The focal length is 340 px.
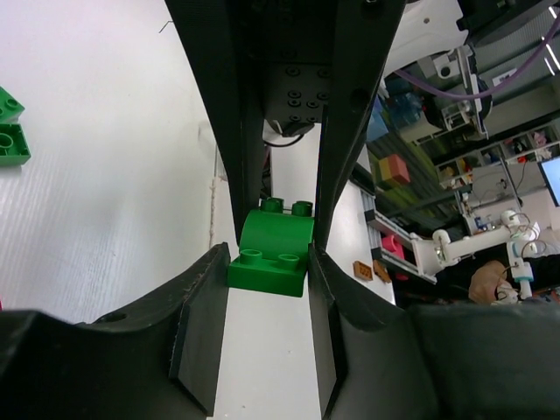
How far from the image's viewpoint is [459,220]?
2.542 meters

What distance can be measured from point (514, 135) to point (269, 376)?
6.233 meters

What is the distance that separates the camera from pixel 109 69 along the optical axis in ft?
1.375

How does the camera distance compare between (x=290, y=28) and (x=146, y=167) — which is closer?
(x=290, y=28)

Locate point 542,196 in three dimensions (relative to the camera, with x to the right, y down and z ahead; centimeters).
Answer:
(199.0, -10.7, 261.0)

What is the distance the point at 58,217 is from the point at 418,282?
100.4 centimetres

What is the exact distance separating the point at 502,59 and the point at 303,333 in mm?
5269

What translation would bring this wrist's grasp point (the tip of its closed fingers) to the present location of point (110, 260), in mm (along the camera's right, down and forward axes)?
(-167, 32, 195)

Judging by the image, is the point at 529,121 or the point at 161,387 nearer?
the point at 161,387

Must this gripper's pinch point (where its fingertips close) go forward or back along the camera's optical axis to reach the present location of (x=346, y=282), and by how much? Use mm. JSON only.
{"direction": "back", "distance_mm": 49}

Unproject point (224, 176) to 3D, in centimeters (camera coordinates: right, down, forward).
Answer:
(-8.9, -5.1, 51.9)

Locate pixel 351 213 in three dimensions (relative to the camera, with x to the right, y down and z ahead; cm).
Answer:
(16.7, 0.7, 84.4)

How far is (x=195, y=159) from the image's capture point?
48.4 centimetres

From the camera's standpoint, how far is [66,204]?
1.074 ft

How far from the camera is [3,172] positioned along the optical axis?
0.969 feet

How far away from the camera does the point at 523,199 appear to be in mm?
2718

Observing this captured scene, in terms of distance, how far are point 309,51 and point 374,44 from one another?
0.037m

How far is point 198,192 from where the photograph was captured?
469 mm

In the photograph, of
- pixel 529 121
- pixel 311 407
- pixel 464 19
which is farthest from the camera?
pixel 529 121

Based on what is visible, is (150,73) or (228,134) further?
(150,73)

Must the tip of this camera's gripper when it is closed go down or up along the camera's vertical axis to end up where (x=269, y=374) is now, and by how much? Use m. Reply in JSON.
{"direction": "down", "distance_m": 0.201}

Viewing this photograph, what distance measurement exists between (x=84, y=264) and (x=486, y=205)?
3.163 meters

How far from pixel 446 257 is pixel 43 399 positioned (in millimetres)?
1153

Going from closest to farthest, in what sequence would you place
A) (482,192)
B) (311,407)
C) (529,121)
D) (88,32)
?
(88,32) < (311,407) < (482,192) < (529,121)

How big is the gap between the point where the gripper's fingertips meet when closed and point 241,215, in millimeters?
27

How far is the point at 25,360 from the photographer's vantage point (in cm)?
3.6

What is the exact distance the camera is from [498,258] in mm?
1045
